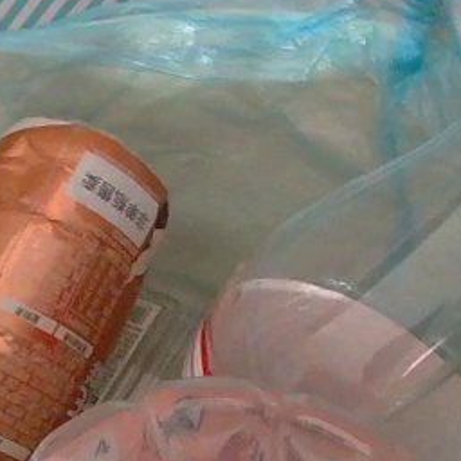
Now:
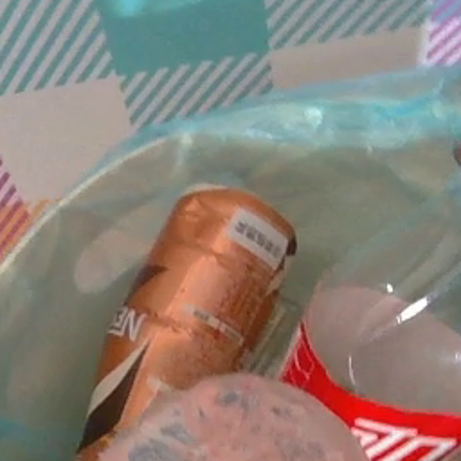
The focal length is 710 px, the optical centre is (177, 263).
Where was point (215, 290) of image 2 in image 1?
[49, 276]
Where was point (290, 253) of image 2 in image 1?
[160, 224]
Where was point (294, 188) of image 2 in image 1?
[157, 140]
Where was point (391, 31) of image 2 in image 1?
out of view
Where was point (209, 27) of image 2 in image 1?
out of view
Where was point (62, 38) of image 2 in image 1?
out of view
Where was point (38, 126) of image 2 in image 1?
out of view
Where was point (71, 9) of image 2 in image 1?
out of view
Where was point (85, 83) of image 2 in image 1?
out of view
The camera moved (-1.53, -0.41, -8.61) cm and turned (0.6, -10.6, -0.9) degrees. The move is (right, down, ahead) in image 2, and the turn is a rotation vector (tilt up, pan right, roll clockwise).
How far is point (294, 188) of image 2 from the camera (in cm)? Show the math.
Same point in image 1: (157, 140)
Lens distortion: small
With the camera's turn undone = (157, 140) rotated by (-0.6, 10.6, 0.9) degrees = (291, 147)
Parallax in y = 147 - 188 = -41 px
Pixels from centre = 147 - 263 = -116 px
Depth = (focal length · move down - pixels from centre · move ahead) / parallax = (710 · (-0.41) - (-116) · (-8.61)) / (-41) = (-291.1 - 998.76) / (-41) = -1289.86 / (-41) = 31.5 cm
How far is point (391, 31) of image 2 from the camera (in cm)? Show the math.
Same point in image 1: out of view, so can't triangulate
Estimated depth ≈ 38.8 cm
